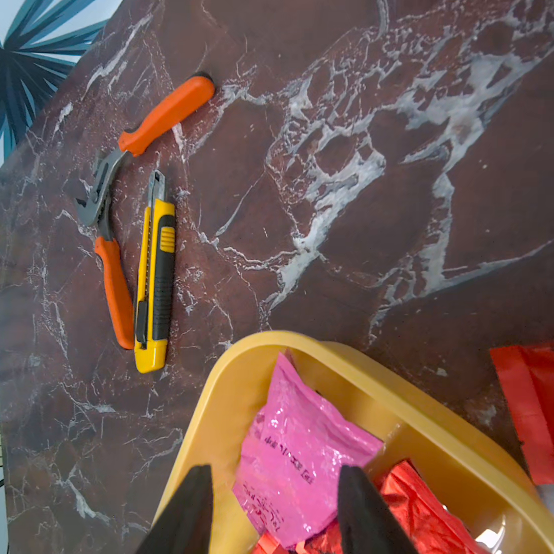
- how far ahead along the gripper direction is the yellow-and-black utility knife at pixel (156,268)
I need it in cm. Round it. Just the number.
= 19
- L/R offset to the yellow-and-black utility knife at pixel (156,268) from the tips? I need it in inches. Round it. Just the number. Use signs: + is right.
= -4
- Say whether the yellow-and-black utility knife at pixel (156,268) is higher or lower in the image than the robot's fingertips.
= higher
